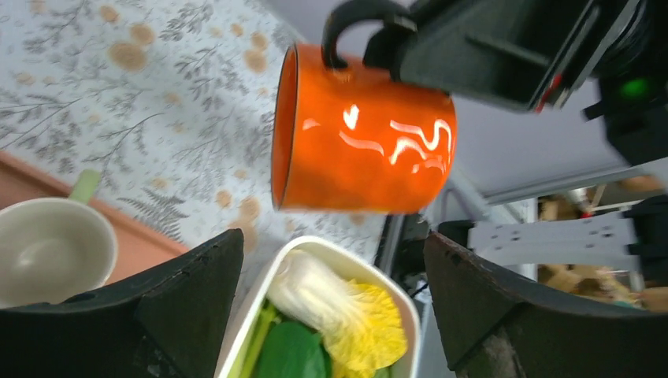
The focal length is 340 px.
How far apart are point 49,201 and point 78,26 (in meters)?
0.262

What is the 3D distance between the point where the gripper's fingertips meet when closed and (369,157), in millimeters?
39

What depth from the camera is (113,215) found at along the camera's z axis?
33.6cm

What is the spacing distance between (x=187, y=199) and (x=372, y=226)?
0.323 m

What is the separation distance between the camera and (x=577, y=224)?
0.451 m

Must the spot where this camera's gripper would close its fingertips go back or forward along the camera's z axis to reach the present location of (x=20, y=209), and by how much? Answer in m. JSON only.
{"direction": "forward", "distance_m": 0.086}

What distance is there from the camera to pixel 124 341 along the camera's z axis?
2.63 inches

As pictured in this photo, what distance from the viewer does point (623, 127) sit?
0.233 metres

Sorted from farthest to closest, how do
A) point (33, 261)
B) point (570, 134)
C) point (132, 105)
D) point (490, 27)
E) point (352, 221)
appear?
point (570, 134) → point (352, 221) → point (132, 105) → point (33, 261) → point (490, 27)

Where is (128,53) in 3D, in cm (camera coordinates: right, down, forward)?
(-25.7, -17.2, 41.6)

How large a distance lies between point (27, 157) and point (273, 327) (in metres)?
0.309

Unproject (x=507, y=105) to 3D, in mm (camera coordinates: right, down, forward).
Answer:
(84, -42, 163)

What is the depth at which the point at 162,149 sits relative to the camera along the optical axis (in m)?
0.416

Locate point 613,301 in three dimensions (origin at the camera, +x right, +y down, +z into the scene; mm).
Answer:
(2110, 825, 2544)

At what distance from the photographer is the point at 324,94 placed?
144 millimetres

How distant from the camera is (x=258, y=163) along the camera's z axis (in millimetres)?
498

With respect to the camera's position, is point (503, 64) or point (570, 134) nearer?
point (503, 64)

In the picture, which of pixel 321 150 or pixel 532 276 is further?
pixel 532 276

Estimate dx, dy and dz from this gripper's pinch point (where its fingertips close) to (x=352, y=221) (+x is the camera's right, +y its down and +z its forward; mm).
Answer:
(31, 32, 439)

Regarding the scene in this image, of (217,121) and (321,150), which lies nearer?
(321,150)

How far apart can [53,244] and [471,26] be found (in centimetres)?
38.4

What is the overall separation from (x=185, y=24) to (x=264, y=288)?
38.2 cm

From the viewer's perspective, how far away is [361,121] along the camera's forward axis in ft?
0.487

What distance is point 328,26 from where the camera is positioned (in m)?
0.132

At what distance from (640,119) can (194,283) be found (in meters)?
0.286

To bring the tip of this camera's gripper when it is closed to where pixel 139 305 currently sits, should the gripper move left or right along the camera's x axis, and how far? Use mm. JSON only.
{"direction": "left", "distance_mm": 40}

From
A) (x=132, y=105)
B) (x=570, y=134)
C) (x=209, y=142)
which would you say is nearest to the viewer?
(x=132, y=105)
